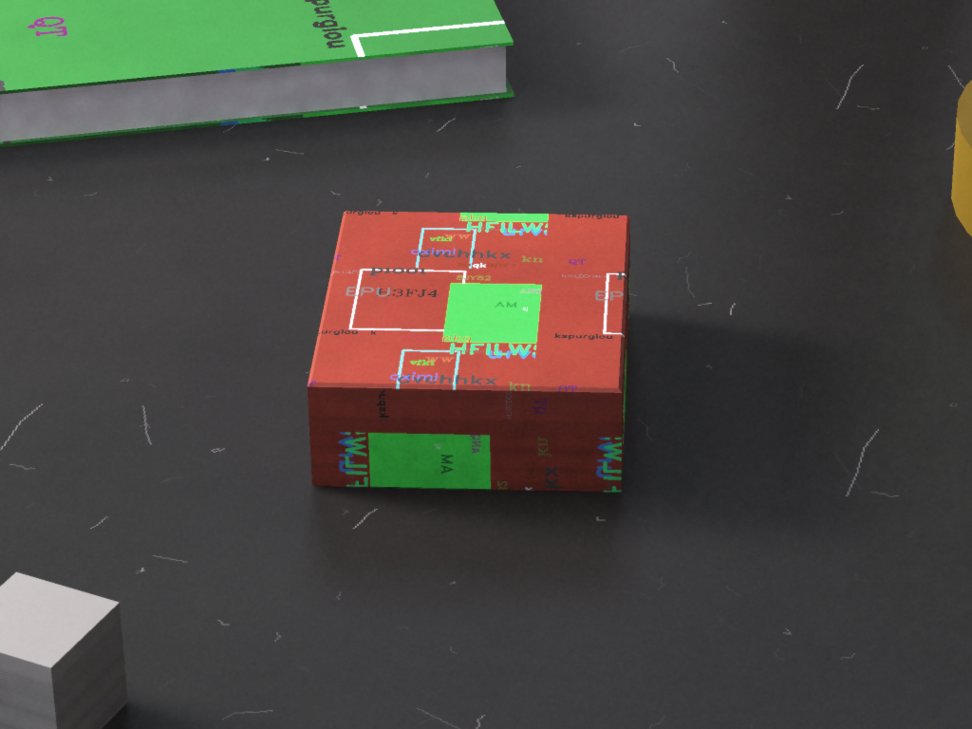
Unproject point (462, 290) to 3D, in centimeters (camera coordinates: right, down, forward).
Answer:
(-0.6, -1.7, 77.2)

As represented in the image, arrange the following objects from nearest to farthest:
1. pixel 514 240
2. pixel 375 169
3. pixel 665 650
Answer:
pixel 665 650 → pixel 514 240 → pixel 375 169

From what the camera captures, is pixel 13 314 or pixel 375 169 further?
pixel 375 169

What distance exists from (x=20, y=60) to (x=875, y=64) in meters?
0.24

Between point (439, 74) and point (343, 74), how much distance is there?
27 millimetres

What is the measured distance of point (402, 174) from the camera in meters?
0.89

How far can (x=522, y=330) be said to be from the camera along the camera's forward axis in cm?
75.6

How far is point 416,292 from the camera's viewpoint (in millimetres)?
772

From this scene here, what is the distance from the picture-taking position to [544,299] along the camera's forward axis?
768 millimetres

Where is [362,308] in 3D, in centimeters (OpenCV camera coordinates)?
(-2.9, -1.3, 76.6)

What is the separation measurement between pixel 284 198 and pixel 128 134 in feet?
0.20

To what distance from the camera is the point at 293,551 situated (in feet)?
2.39

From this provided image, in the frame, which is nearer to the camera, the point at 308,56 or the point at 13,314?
the point at 13,314

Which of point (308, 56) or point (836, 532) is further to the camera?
point (308, 56)

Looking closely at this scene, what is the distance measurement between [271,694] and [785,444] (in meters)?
0.15

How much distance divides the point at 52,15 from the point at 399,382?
0.25 m

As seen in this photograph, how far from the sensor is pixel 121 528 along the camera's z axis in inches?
29.05

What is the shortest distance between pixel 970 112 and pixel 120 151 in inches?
9.15

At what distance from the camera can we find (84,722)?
2.186 ft

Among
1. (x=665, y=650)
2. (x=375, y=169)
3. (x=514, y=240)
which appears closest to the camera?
(x=665, y=650)

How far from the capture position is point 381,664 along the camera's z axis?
0.69m

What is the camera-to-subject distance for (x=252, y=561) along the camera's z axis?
0.72 metres

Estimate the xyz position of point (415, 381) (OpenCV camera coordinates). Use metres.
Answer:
(-0.016, 0.004, 0.737)
